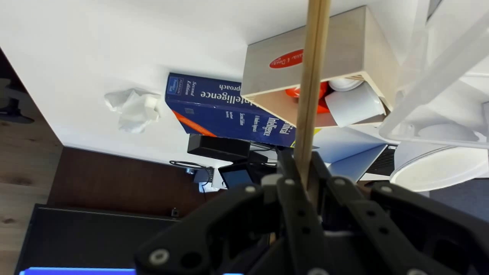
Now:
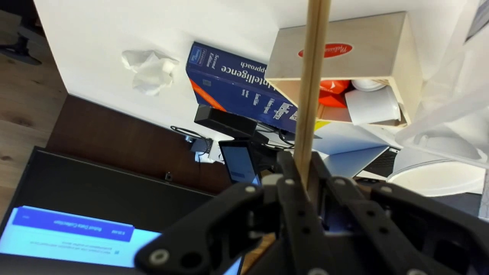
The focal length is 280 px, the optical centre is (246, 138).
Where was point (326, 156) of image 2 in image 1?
[328, 164]
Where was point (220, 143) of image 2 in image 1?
[219, 169]
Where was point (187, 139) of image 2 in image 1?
[188, 171]
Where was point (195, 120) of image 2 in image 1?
[188, 151]
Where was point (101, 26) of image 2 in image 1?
[78, 74]
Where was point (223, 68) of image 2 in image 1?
[202, 94]
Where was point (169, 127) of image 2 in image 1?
[168, 163]
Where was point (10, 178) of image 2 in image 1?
[14, 241]
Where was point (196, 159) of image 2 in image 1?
[200, 190]
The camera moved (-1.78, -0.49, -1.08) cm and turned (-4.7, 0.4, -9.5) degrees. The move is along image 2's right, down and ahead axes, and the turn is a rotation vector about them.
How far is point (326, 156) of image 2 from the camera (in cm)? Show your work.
Match in image 1: (328, 164)
Lens distortion: small
Corrected for the turn = (328, 164) rotated by (4.7, -0.4, 9.5) degrees = (322, 154)
Disparity in x = 322 - 326 = -4 px, too small to triangulate
Estimated depth ≈ 97.1 cm
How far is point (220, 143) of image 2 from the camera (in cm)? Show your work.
Match in image 1: (219, 169)
Lens distortion: small
Corrected for the turn = (219, 169) rotated by (4.7, -0.4, 9.5) degrees = (214, 141)
Disparity in x = 214 - 220 = -6 px, too small to triangulate
Estimated depth ≈ 105.3 cm
